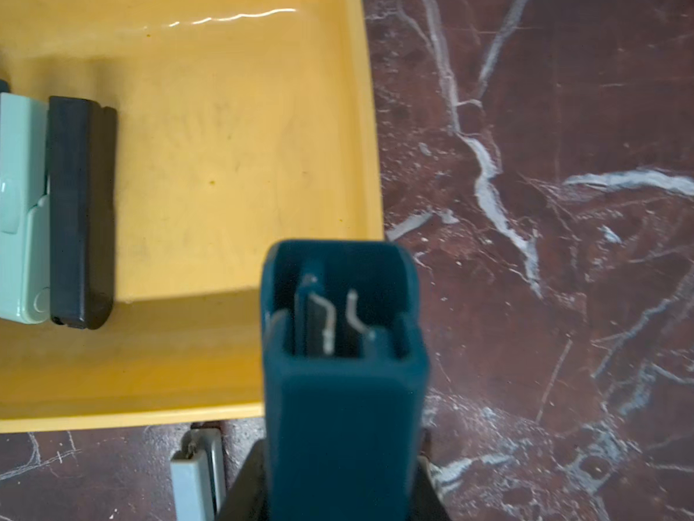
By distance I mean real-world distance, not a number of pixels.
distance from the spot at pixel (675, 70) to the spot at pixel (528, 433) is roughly 246 mm
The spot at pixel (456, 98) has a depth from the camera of 263 mm.
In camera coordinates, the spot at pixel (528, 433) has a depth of 294 mm.
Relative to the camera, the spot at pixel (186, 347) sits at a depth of 283 mm.
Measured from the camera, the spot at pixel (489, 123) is 265 mm away.
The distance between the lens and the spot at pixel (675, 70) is 258 mm.
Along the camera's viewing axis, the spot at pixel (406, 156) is 269 mm out.
